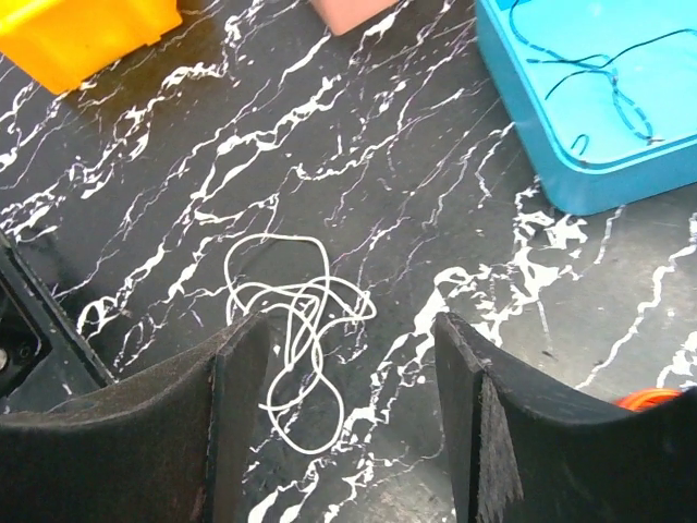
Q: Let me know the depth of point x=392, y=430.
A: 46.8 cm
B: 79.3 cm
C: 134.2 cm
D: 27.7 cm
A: D
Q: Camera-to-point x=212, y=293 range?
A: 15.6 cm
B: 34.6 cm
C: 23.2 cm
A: B
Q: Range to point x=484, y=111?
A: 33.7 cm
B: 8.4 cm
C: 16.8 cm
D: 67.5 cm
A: A
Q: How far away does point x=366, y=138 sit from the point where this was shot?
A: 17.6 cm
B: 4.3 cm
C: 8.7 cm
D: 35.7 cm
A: D
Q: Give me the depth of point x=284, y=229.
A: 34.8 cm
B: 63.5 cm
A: A
